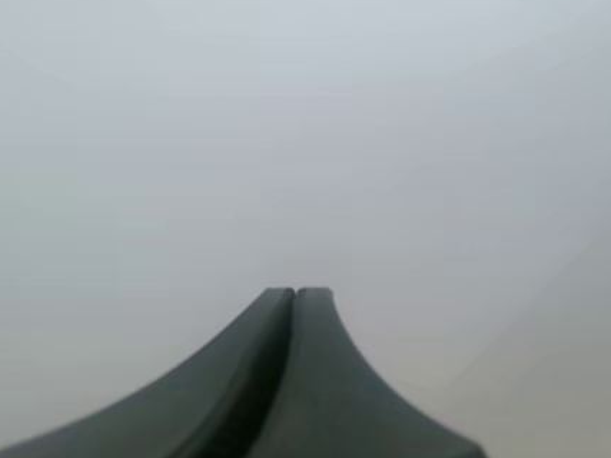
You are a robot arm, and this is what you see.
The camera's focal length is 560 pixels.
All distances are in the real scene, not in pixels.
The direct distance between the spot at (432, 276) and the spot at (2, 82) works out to 0.41 m.
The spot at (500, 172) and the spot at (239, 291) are 0.25 m apart.
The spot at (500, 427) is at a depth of 0.49 m.
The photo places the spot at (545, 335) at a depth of 0.48 m.
